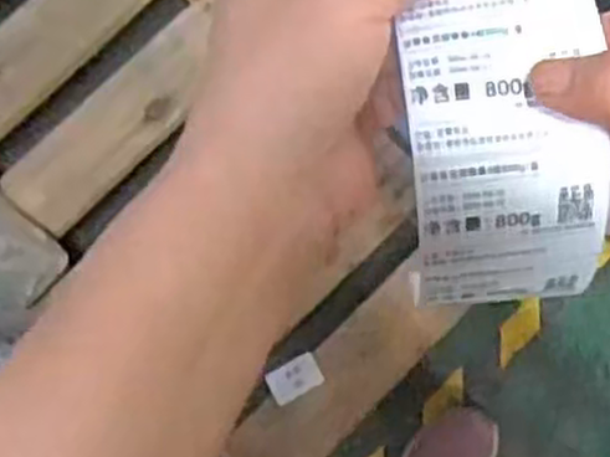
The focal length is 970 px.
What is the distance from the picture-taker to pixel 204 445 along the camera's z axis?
277mm

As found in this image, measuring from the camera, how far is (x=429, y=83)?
0.29 metres

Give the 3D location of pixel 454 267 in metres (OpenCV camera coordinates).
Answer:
(0.048, 0.013, 0.309)

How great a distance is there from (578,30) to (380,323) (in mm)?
894

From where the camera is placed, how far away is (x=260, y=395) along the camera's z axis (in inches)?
45.74

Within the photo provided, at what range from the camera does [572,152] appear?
0.29 m

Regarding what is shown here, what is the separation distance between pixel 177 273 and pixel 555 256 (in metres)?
0.13

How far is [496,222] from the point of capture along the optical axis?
0.973 feet

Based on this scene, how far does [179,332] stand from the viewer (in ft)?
0.85

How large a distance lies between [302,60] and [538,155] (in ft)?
0.25

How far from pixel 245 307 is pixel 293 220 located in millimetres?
27

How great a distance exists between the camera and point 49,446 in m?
0.24

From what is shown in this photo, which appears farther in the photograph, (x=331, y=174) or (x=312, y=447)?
(x=312, y=447)

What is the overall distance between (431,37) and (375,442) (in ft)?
3.22

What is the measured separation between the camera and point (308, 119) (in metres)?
0.26

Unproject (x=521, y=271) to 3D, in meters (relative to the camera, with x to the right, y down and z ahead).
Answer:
(0.071, 0.014, 0.315)

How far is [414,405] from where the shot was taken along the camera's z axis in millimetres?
1228

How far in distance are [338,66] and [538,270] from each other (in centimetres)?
10.1

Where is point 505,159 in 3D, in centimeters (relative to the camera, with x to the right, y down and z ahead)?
(6.0, -2.1, 28.7)

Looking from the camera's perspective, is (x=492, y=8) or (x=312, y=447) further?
(x=312, y=447)
